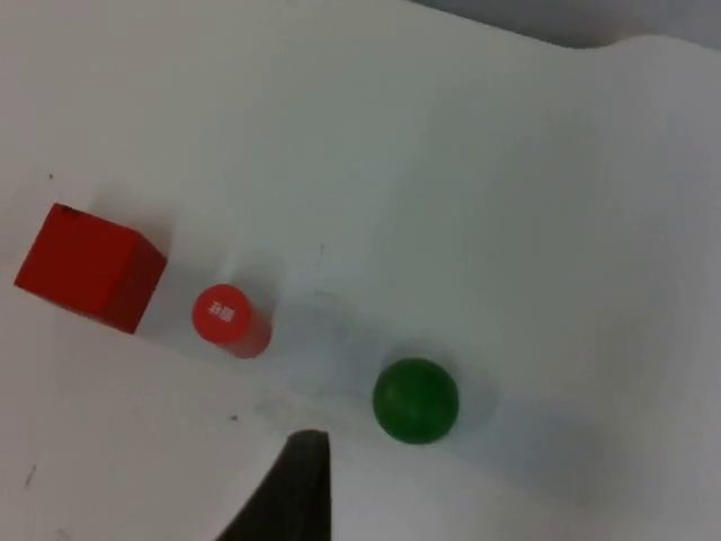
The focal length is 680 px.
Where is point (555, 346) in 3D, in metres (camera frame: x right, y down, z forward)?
(0.109, 0.031, 0.382)

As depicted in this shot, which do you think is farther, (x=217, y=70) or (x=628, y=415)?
(x=217, y=70)

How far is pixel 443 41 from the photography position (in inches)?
17.27

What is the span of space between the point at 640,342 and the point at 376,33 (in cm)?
24.9

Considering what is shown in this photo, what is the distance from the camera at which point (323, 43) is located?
1.449ft

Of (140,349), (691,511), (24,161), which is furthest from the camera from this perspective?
(24,161)

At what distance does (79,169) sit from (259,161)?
11.0cm

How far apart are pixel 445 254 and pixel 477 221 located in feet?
0.091

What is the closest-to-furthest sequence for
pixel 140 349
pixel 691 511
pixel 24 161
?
pixel 691 511 < pixel 140 349 < pixel 24 161

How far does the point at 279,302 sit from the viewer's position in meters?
0.395

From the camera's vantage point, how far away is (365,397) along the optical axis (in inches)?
14.89

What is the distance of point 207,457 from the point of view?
373 millimetres

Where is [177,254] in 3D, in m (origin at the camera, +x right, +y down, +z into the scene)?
(-0.107, -0.021, 0.406)

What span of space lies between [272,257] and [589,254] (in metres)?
0.184

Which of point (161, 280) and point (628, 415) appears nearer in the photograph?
point (628, 415)

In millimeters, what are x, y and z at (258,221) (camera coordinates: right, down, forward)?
(-60, -41, 410)

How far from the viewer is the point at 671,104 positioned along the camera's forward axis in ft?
1.376

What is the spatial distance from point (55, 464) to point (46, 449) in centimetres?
1.0

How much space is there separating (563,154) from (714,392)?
6.21 inches

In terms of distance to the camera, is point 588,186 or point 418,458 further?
point 588,186

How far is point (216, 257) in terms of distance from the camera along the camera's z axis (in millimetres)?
404

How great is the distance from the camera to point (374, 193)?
0.412 metres

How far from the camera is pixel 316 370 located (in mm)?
384
